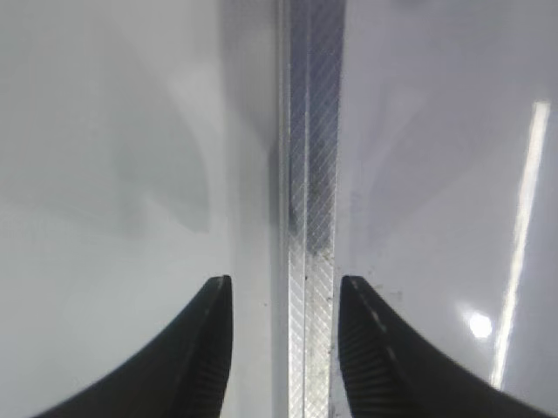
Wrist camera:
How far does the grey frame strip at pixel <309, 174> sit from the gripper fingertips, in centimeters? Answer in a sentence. The separation between the fingertips and the grey frame strip at pixel <309, 174> measures 5.1 centimeters.
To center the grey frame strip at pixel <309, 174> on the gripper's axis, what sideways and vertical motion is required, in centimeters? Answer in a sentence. Aligning the claw with the grey frame strip at pixel <309, 174> in the gripper frame takes 0.8 centimeters to the right and 3.0 centimeters up.
